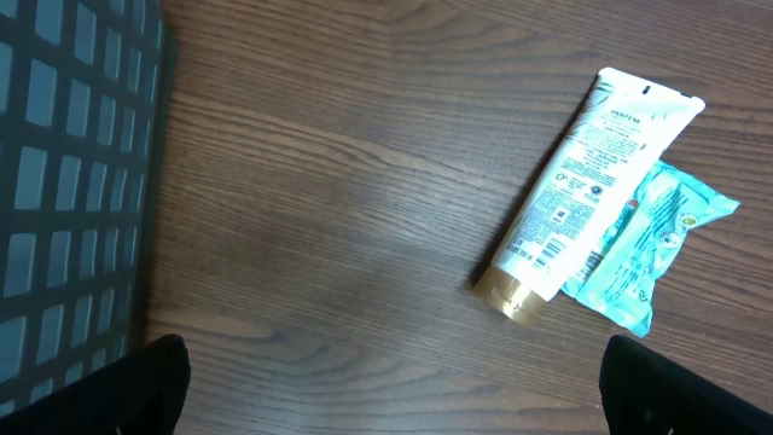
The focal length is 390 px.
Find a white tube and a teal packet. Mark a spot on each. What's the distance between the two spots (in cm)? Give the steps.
White tube: pixel (637, 114), depth ≈ 28.9 cm
Teal packet: pixel (674, 204), depth ≈ 28.1 cm
Difference in the image plane ≈ 7.1 cm
Depth difference = 28.9 - 28.1 = 0.8 cm
Total distance = √(difference in the image plane² + depth difference²) = √(7.1² + 0.8²) = 7.1 cm
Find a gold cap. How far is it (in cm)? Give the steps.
Position in the image: (500, 289)
Edge pixels: (482, 278), (538, 315)
Size in pixels = √((538 - 482)² + (315 - 278)²) = 67 px
Physical size ≈ 4.6 cm
Depth = focal length × physical size / size in pixels = 390 × 4.6 / 67 = 26.8 cm
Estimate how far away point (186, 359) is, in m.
0.096
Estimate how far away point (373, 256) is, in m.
0.312
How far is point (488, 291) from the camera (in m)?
0.283
